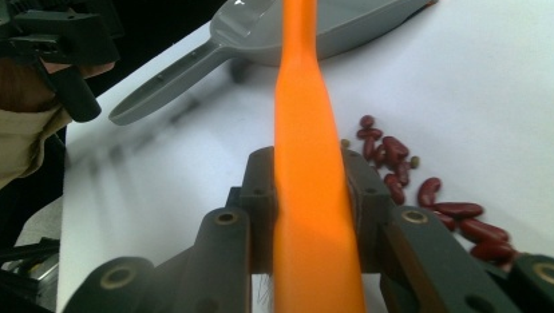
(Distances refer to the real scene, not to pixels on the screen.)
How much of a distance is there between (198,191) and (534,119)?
185 millimetres

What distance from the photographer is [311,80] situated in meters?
0.097

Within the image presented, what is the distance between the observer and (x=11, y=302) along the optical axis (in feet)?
1.108

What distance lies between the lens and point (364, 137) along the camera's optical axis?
164mm

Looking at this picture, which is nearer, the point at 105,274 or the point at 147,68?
the point at 105,274

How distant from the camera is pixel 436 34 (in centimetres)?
19.4

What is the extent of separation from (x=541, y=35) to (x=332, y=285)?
19.1cm

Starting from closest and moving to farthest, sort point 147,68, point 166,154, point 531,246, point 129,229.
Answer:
point 531,246 → point 129,229 → point 166,154 → point 147,68

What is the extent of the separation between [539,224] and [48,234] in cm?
174.1

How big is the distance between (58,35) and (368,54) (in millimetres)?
184

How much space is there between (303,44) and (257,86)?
0.474ft

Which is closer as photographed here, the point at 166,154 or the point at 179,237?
the point at 179,237

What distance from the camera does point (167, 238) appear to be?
17.8cm

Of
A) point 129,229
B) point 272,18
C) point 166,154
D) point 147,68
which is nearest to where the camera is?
point 129,229

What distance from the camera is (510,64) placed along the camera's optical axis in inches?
6.15

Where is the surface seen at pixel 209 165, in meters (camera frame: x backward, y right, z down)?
(-0.204, -0.047, 0.006)

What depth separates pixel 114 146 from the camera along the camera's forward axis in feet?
0.895

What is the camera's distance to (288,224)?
0.075 m

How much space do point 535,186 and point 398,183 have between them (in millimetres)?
52

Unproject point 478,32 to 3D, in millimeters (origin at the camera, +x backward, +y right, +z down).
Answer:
(-180, 126, -78)

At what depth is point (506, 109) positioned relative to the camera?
0.142 meters

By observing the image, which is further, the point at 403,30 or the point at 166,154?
the point at 166,154

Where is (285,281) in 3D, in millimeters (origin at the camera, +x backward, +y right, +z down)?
(-67, 2, 29)
